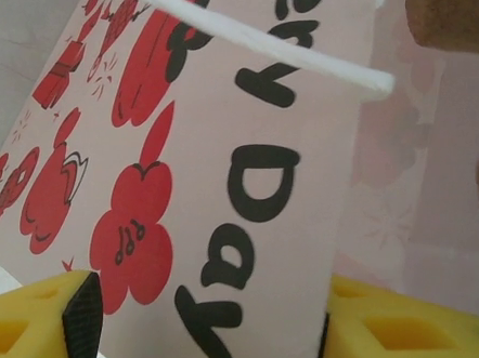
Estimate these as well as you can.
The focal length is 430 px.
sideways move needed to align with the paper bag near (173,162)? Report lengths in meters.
left 0.005

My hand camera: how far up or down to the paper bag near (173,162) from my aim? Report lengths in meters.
up 0.016

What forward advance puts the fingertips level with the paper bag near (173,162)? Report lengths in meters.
0.028

